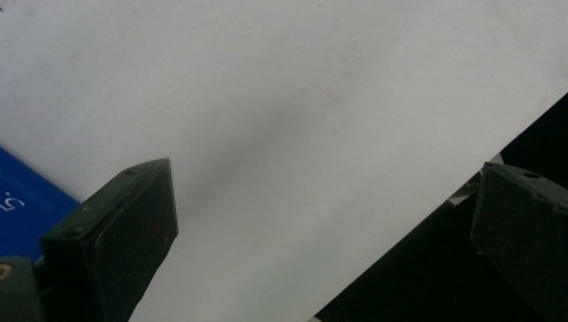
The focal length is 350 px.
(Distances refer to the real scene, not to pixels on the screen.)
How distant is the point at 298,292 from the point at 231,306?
48 mm

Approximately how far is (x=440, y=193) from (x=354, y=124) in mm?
84

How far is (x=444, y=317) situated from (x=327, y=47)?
13.17 inches

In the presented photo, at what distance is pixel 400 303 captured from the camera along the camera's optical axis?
1.289ft

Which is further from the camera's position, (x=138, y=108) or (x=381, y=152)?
(x=381, y=152)

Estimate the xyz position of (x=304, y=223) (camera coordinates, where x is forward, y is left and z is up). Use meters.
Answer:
(0.233, -0.014, -0.041)

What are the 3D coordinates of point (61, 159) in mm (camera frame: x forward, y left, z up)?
(194, 124, 1)

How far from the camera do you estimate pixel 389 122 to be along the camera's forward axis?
22.1 centimetres

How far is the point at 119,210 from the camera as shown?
0.224 ft

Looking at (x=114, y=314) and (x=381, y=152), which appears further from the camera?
(x=381, y=152)

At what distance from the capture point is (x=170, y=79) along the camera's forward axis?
0.190 metres

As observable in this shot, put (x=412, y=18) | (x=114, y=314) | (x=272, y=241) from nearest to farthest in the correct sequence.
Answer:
1. (x=114, y=314)
2. (x=412, y=18)
3. (x=272, y=241)

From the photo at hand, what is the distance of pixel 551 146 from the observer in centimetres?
37.6

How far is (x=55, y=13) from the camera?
0.562 feet

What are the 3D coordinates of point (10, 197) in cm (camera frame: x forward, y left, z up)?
(16.9, 13.2, -1.8)

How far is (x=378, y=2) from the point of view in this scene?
0.196 m

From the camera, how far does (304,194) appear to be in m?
0.226

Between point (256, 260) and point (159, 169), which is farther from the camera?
point (256, 260)

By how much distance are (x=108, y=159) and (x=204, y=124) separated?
58mm

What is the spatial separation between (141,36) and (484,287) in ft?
1.297

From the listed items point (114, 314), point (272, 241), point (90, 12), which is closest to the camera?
point (114, 314)

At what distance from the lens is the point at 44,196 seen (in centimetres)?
18.2

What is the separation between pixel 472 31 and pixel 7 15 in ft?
0.841
